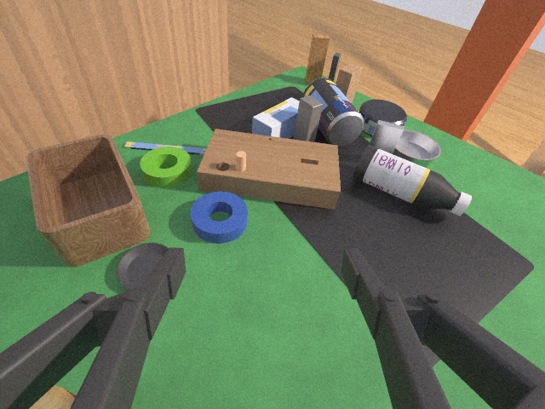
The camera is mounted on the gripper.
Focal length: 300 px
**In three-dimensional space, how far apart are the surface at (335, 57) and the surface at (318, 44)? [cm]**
About 4.4 centimeters.

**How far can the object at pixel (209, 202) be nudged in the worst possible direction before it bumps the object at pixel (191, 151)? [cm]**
About 10.0 centimeters.

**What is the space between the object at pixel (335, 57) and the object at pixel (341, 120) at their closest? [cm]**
About 8.7 centimeters.

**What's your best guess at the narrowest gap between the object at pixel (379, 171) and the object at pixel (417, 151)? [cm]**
About 3.9 centimeters.

